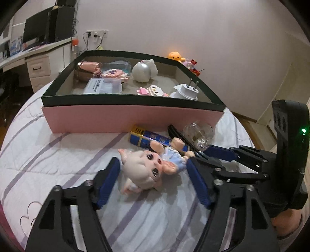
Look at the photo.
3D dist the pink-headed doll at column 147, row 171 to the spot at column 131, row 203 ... 4.1 cm
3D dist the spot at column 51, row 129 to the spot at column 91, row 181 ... 11.0 cm
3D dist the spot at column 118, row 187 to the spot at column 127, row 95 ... 9.8 cm
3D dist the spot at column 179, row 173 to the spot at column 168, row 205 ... 4.4 cm
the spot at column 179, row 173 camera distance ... 13.9 cm
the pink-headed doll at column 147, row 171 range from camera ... 9.8 cm
